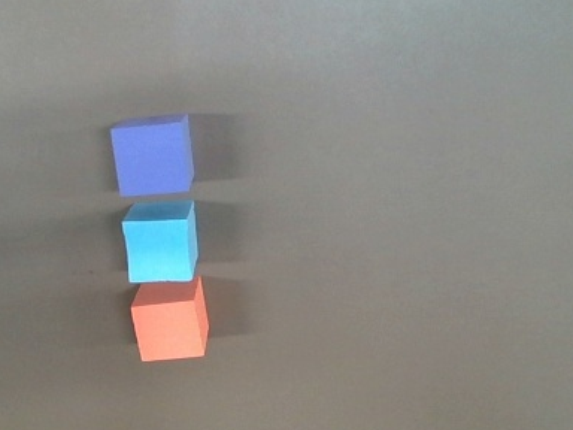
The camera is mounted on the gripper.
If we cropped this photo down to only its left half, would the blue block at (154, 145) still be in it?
Yes.
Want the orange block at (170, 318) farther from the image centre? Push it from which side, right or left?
Right.
